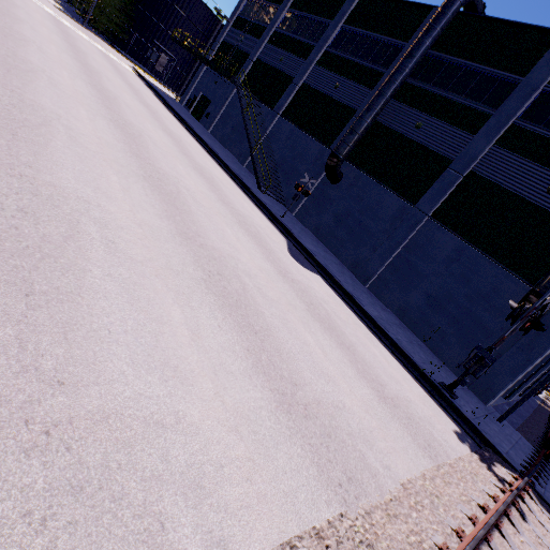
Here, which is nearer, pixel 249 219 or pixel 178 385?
pixel 178 385

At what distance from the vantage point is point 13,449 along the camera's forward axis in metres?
2.78

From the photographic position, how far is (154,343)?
15.7 ft

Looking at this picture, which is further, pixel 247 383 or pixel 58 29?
pixel 58 29

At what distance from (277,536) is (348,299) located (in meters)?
11.5

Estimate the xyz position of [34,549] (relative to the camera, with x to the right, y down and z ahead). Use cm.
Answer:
(-159, 183, 237)

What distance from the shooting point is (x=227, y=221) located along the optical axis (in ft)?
40.9

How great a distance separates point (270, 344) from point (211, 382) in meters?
2.15

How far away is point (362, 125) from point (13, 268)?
19970 millimetres

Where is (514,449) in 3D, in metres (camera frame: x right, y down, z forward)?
(8.10, 5.91, 10.87)

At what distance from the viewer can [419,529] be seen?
478cm

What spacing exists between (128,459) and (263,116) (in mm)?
29972

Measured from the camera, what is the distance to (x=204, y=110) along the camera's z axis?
36.4m

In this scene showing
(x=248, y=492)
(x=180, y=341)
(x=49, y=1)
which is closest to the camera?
(x=248, y=492)

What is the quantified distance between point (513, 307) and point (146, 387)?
10.8m

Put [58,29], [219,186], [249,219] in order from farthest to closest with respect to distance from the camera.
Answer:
[58,29] → [219,186] → [249,219]

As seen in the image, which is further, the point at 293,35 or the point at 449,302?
the point at 293,35

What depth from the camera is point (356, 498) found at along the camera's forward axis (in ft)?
15.3

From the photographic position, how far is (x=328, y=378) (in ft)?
23.5

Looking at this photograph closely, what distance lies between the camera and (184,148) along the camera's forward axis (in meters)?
19.2

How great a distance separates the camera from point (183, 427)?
3.91 m

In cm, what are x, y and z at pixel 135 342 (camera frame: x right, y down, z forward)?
(-178, 88, 457)

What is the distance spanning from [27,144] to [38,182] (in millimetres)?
1665
